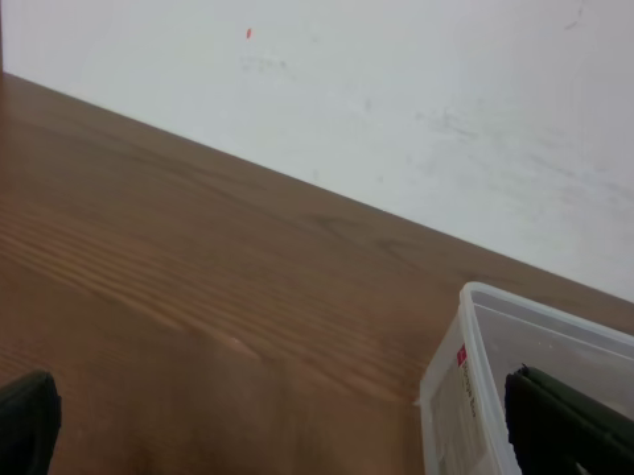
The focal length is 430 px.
Operator: Is the point at (248, 404) more remote from the camera than the point at (352, 214)?
Robot: No.
Operator: Is the point at (41, 334) more remote from the camera than the point at (402, 411)?
Robot: No.
Operator: Is the point at (367, 66) more remote from the camera than the point at (324, 367)?
Robot: Yes.
